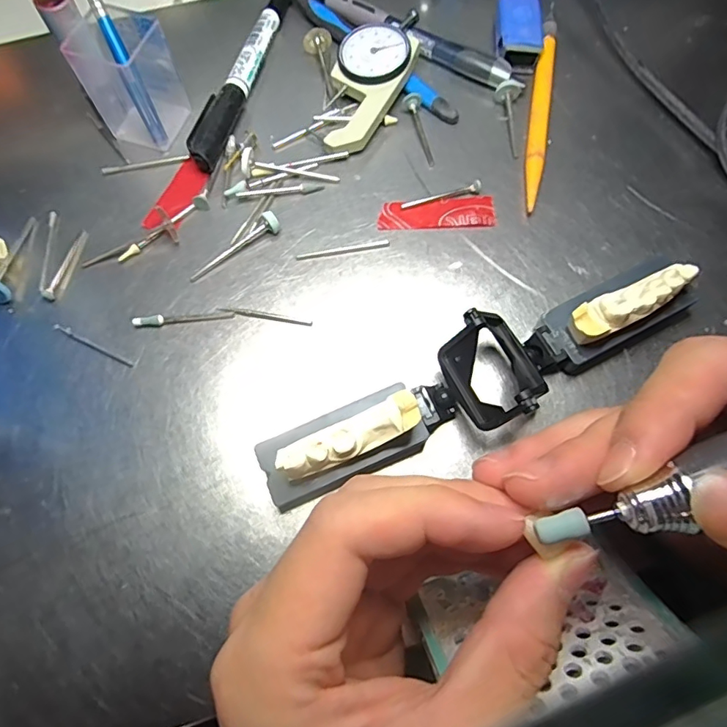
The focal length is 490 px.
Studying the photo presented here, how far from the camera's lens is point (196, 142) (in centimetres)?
24.0

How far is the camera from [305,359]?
21.1 cm

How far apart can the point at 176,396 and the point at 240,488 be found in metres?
0.05

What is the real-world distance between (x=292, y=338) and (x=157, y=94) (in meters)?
0.15

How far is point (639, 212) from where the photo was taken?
0.783ft

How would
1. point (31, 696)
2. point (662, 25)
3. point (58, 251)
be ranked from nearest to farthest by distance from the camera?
point (31, 696) < point (58, 251) < point (662, 25)

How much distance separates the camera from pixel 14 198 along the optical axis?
24.3cm

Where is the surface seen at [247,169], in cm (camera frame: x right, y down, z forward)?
(-5.6, -9.4, 23.8)

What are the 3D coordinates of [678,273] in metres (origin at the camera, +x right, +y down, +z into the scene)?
(0.124, -0.035, 0.196)

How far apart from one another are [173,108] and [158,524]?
0.692 ft

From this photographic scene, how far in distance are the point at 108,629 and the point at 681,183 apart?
0.32 meters

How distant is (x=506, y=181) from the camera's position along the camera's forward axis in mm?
244

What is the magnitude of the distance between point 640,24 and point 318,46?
0.18 meters

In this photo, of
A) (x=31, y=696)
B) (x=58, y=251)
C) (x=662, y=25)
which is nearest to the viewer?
(x=31, y=696)

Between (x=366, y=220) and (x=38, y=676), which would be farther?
(x=366, y=220)

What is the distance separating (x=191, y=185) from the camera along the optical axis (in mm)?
244

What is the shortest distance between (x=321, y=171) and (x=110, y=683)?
23.3 cm

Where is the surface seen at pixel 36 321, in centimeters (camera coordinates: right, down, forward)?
(-14.7, -1.9, 21.9)

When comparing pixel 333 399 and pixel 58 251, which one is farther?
pixel 58 251

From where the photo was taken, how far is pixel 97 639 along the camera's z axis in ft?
0.57

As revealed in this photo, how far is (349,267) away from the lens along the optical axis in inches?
8.93

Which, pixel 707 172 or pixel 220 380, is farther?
pixel 707 172

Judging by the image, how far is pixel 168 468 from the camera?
0.639ft
